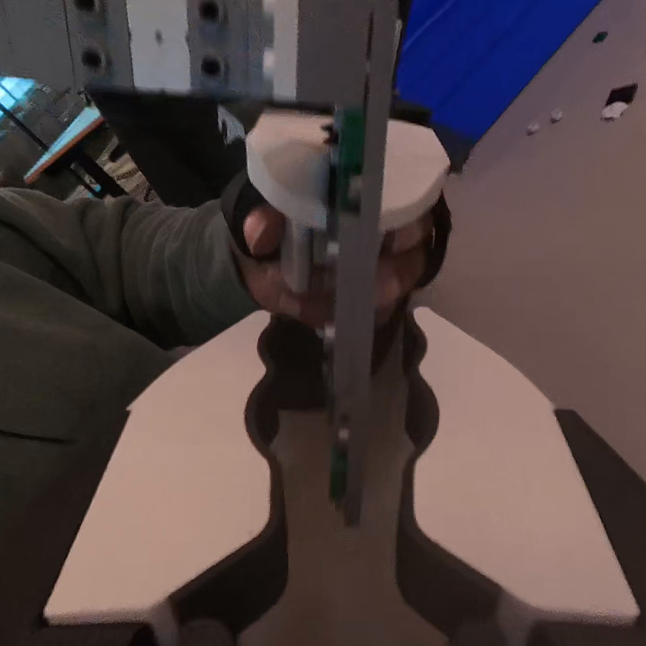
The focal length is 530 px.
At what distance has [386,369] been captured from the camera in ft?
1.05

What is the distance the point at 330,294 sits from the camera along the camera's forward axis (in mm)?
225

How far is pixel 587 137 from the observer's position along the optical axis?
0.35m

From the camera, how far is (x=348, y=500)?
12.4 cm

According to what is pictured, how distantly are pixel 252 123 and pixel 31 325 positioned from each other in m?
0.20

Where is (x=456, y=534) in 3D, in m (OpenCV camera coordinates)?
(0.019, 0.029, 0.069)

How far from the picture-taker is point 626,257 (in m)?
0.27

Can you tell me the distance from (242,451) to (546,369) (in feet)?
0.69

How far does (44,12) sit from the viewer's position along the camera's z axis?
0.09 m

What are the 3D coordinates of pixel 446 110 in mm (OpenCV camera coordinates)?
(94, -157, 397)

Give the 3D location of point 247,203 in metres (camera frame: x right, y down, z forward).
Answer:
(-0.028, -0.045, 0.205)

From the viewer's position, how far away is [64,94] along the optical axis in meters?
5.10

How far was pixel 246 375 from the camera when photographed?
0.10 metres

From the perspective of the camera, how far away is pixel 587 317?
0.844ft
